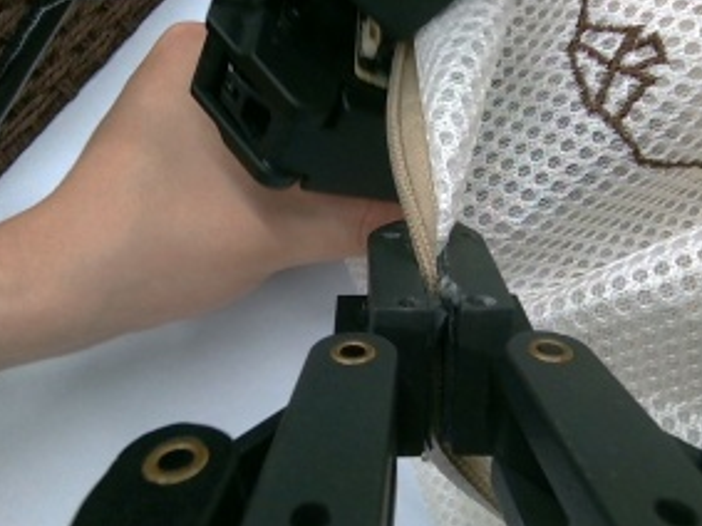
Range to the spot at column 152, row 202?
0.154m
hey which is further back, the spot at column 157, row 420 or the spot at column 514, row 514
the spot at column 157, row 420
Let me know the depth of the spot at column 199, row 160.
0.149m
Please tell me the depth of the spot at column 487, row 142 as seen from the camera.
0.152m
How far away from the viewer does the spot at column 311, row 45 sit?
0.118m
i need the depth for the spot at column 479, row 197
0.157m
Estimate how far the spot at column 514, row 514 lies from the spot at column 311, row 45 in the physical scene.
0.098m
